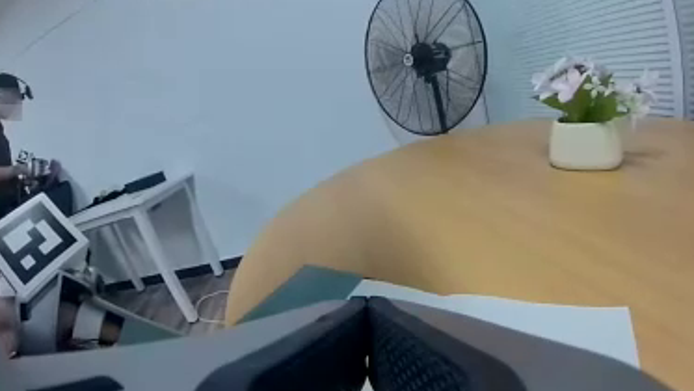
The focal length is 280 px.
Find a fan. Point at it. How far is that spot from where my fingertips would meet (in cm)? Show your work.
Where the fingertips would meet: pixel (350, 291), depth ~ 10.7 cm
Fan: pixel (427, 43), depth ~ 129.9 cm
Ahead = object depth - fingertip depth = 129.9 - 10.7 = 119.2 cm
Right of the fingertips ~ 29.4 cm
Down from the fingertips ~ -61.5 cm
Straight-line distance = sqrt(ahead**2 + right**2 + down**2) = sqrt(119.2**2 + 29.4**2 + (-61.5)**2) = 137.3 cm
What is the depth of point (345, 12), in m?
1.625
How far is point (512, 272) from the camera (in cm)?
24.3
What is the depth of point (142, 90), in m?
1.554
